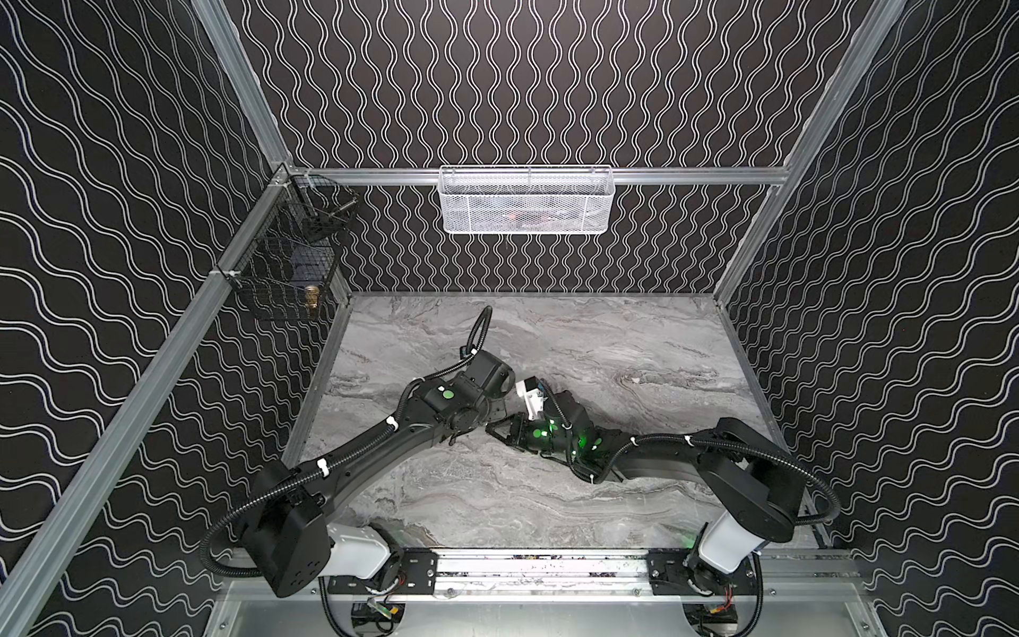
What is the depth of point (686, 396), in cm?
100.9
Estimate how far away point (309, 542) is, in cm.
41.3
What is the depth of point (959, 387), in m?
0.575
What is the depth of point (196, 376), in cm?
68.3
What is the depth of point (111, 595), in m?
0.539
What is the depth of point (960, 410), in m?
0.573
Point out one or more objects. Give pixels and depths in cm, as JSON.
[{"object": "aluminium base rail", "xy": [545, 571], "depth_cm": 76.9}, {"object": "items in white basket", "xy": [523, 220], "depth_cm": 90.8}]
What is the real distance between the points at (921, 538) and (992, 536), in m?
0.112
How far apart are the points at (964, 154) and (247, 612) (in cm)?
139.3
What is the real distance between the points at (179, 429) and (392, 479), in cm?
39.7
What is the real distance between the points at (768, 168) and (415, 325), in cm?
98.3
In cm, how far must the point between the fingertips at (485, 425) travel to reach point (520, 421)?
11.2
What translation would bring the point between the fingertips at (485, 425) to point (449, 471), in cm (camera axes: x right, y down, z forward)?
-8.5, 11.6, 7.0
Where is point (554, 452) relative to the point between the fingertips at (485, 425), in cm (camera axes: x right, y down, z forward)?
13.3, 2.6, -9.3
